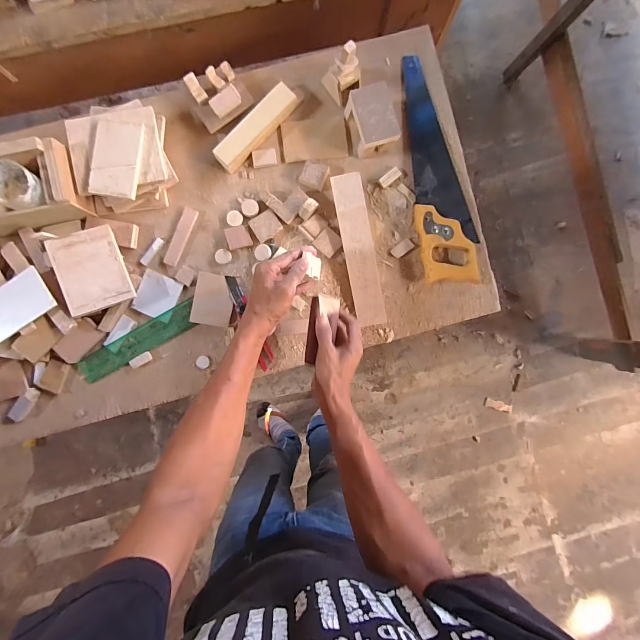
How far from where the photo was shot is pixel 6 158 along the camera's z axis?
0.477 metres

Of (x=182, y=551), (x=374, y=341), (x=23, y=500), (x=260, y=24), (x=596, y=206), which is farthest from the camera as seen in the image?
(x=23, y=500)

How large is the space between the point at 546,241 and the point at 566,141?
36.2 cm

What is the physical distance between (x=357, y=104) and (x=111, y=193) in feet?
1.365

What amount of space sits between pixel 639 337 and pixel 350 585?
65.78 inches

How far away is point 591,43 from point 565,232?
728 millimetres

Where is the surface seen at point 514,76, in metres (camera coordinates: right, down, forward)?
(0.763, -0.956, 1.290)

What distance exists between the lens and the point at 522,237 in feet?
4.426

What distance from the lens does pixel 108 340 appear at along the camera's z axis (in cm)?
56.8

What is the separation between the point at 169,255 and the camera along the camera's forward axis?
0.573 metres

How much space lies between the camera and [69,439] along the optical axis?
1271 mm

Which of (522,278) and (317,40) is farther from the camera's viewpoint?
(522,278)

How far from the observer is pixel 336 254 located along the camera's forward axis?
22.97 inches

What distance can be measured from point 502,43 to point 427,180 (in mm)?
1200

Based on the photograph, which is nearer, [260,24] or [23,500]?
[260,24]

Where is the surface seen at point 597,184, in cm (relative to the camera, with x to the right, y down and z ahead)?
(95.8, -47.0, 113.4)

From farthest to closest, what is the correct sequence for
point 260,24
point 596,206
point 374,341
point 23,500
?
point 23,500 > point 596,206 > point 260,24 > point 374,341

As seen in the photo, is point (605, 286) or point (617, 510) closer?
point (605, 286)

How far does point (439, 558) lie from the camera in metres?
0.372

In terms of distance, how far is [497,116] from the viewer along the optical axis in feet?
4.653

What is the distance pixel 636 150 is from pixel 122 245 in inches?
73.09

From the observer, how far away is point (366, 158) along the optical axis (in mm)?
584

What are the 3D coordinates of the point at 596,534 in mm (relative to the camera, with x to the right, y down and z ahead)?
(1124, 869, 1335)
